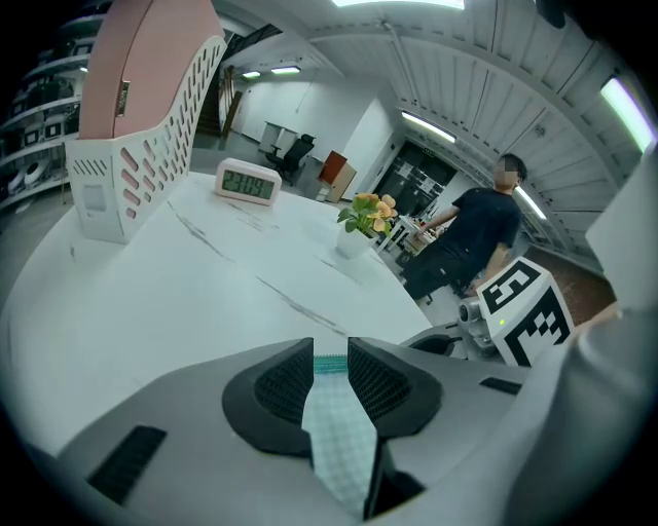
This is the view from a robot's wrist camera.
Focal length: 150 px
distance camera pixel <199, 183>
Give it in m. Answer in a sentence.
The depth at pixel <199, 183> is 0.268 meters.
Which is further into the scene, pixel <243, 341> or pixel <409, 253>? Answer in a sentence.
Out of pixel <243, 341> and pixel <409, 253>, the one further from the camera is pixel <409, 253>.
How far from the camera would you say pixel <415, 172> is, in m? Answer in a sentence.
Judging by eye, pixel <415, 172> is 3.800 meters from the camera.
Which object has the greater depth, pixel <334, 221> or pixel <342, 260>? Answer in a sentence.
Of pixel <334, 221> and pixel <342, 260>, the one sitting further away is pixel <334, 221>.
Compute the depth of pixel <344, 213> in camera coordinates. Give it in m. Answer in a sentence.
Pixel <344, 213> appears at a camera distance of 0.302 meters.
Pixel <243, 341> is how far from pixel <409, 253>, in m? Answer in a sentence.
The segment joining pixel <409, 253> and pixel <243, 341> has a length of 2.799 meters.
